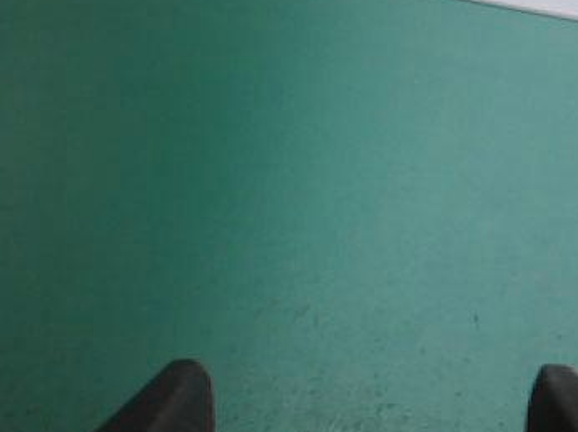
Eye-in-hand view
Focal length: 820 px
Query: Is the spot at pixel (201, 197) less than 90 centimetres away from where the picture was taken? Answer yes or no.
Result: Yes
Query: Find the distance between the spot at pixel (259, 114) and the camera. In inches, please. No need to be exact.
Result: 20 inches
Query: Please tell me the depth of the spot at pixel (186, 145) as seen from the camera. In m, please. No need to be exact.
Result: 0.50 metres
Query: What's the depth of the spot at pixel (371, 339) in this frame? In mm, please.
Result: 433 millimetres
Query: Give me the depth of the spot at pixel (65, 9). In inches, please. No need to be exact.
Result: 22 inches
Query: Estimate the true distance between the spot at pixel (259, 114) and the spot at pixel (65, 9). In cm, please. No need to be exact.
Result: 16 centimetres
